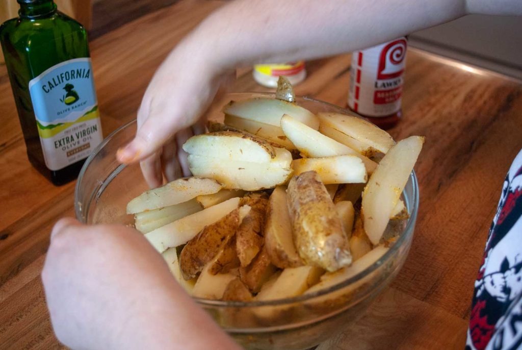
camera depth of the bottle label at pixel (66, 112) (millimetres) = 788
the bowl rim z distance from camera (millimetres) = 525
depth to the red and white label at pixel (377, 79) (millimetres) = 879
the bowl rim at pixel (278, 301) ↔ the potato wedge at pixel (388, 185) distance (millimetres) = 142
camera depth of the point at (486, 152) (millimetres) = 852
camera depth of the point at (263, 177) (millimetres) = 633
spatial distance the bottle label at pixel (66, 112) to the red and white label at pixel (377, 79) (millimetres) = 330
